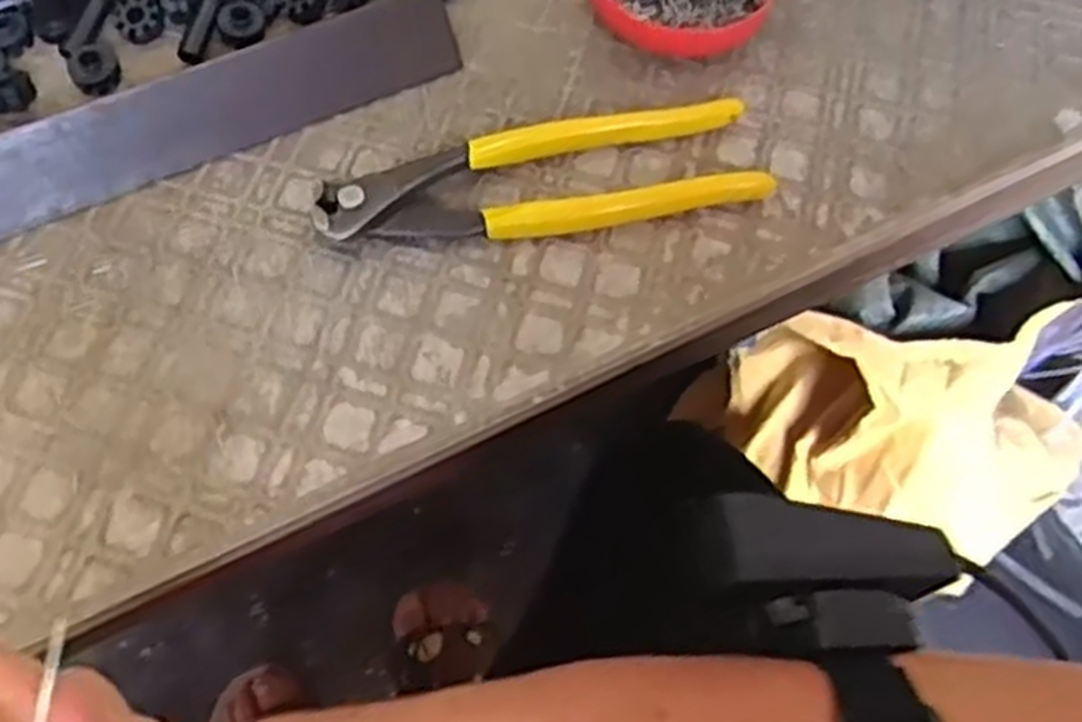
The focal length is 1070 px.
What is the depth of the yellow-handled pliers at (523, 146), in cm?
39.6
